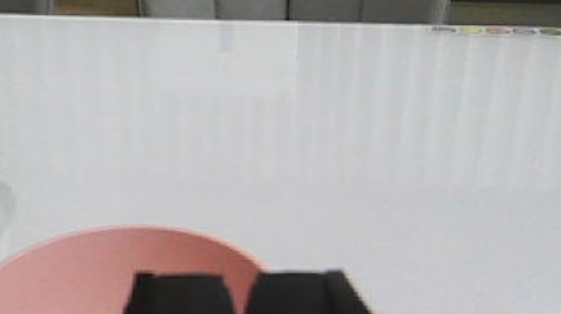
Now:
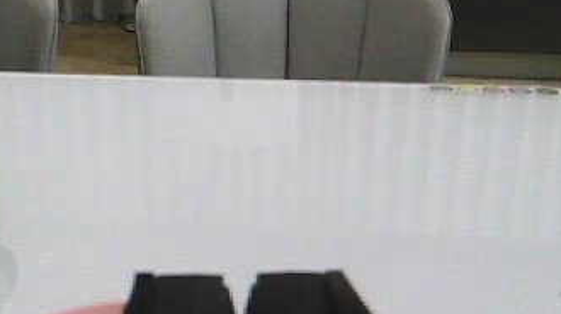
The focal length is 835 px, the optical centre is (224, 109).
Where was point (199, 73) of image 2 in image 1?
[198, 16]
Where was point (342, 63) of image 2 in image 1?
[343, 8]
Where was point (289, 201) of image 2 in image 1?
[289, 137]
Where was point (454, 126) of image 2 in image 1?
[456, 65]
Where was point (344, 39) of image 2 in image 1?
out of view
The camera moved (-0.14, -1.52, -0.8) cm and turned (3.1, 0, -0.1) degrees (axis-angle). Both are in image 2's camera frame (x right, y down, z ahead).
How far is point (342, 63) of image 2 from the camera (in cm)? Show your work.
In image 1: (343, 8)
Lens distortion: small
With the camera's turn undone = (343, 8) rotated by (-3.1, 0, 0.1) degrees = (343, 54)
Parallax in y = 54 − 63 = -9 px, too small to triangulate
Depth by eye ≈ 134.8 cm
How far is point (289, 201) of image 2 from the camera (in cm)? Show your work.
In image 1: (289, 137)
Lens distortion: small
With the camera's turn undone = (289, 137) rotated by (-3.1, 0, 0.1) degrees = (289, 182)
Parallax in y = 182 − 201 = -19 px
Pixels from centre = 182 − 109 = 73 px
Depth = (focal length × move down − pixels from centre × move ahead) ÷ parallax = (835 × (-1.52) − 73 × (-0.8)) ÷ (-19) = (-1269.2 − (-58.4)) ÷ (-19) = -1210.8 ÷ (-19) = 63.7 cm
